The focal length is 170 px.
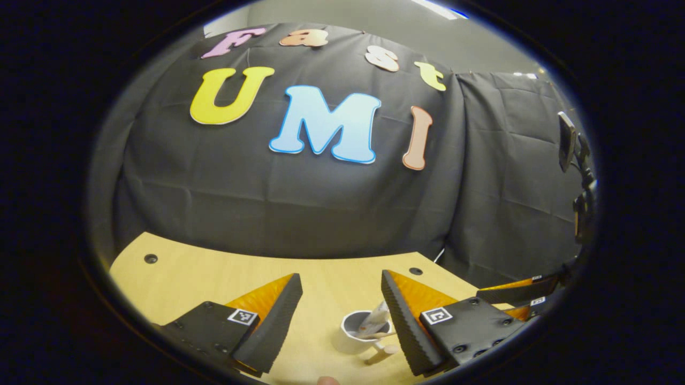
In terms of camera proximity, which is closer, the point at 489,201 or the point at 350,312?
the point at 350,312

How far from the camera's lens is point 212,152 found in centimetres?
49.2

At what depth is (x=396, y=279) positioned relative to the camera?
0.398 feet

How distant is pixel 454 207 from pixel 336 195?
0.711 m

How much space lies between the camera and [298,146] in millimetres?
602

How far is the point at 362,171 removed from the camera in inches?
26.67

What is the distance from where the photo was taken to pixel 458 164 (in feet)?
2.664

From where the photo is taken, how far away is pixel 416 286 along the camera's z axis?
4.13 inches

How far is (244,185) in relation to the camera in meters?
0.556

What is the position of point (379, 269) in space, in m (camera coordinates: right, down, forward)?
(0.144, 0.307, 0.591)

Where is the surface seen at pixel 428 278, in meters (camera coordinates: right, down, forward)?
(0.329, 0.346, 0.527)

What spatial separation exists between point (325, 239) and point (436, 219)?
617 millimetres

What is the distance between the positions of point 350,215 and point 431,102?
87.2cm

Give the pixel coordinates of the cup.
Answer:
(356, 334)

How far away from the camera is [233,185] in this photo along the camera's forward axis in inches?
21.30

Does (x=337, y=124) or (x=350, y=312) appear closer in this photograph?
(x=350, y=312)

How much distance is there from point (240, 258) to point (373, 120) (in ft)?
2.622

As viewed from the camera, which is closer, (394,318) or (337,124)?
(394,318)
